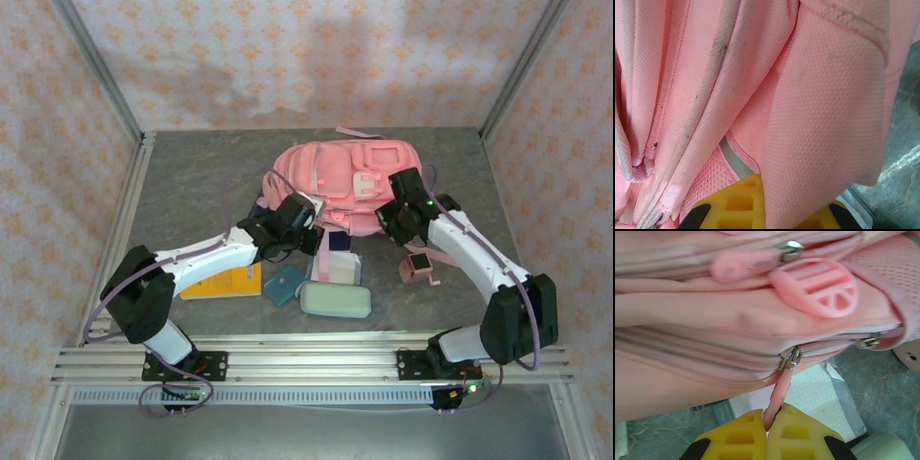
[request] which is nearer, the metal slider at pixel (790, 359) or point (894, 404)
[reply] metal slider at pixel (790, 359)
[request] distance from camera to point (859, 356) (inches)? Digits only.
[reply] 9.8
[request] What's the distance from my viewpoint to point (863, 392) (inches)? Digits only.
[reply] 9.4
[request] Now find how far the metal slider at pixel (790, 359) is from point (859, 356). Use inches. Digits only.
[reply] 8.1
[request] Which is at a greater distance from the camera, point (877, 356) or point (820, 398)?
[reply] point (877, 356)
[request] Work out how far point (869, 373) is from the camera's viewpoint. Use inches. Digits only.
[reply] 9.7
